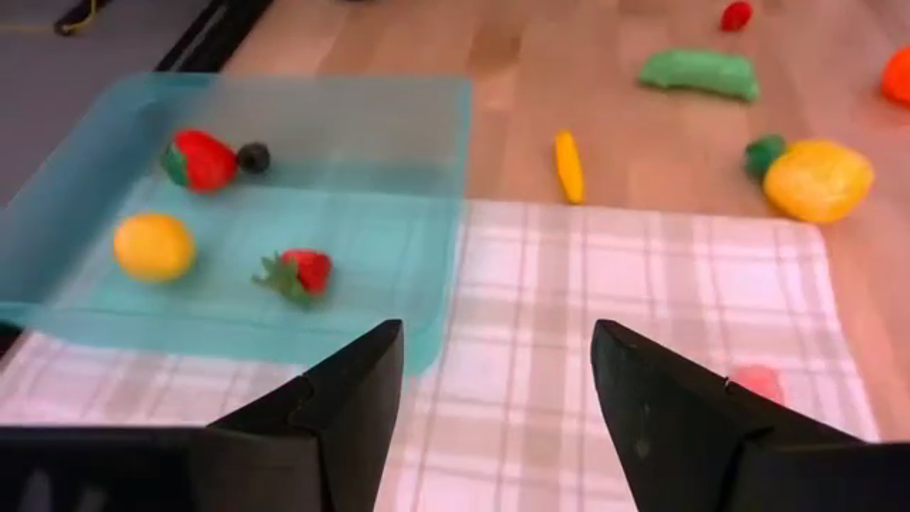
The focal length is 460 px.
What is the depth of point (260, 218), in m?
0.331
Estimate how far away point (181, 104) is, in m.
0.341
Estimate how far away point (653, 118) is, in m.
0.378
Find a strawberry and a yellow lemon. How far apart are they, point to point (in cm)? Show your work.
Strawberry: pixel (299, 270), depth ~ 26.5 cm
Yellow lemon: pixel (152, 239), depth ~ 27.8 cm
Offset in the image plane ~ 9.6 cm
Depth offset = 27.8 - 26.5 = 1.3 cm
Total distance = sqrt(offset in the image plane**2 + depth offset**2) = sqrt(9.6**2 + 1.3**2) = 9.7 cm
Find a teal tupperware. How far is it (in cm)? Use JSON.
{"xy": [356, 198], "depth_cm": 33.8}
